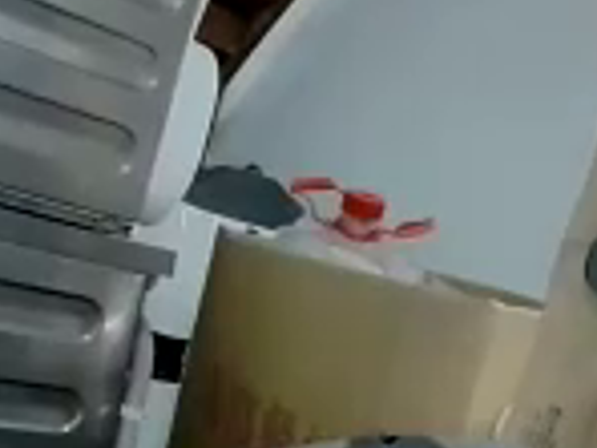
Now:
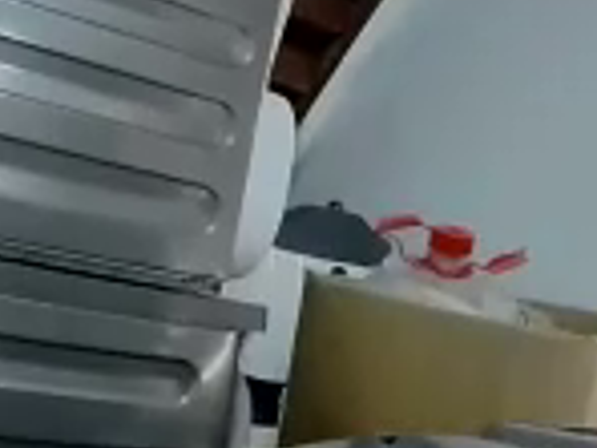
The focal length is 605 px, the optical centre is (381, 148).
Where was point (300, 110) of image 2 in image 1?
[226, 71]
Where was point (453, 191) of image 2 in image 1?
[369, 159]
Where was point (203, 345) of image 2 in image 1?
[110, 284]
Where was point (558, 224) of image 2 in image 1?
[467, 198]
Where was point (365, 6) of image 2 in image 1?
out of view
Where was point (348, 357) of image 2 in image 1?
[254, 312]
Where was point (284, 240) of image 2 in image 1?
[198, 196]
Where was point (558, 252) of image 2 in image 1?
[465, 223]
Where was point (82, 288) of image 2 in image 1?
out of view
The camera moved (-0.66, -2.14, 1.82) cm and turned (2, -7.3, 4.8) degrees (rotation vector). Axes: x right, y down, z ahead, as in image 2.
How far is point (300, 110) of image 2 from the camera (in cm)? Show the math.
Match in image 1: (226, 71)
Lens distortion: small
Corrected for the turn = (226, 71) rotated by (-2, 7.3, -4.8) degrees = (301, 104)
Shift in y = 104 - 110 = -6 px, too small to triangulate
Depth by eye ≈ 233.8 cm
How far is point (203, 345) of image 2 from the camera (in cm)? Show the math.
Match in image 1: (110, 284)
Lens distortion: too large to triangulate
Depth by eye ≈ 60.3 cm
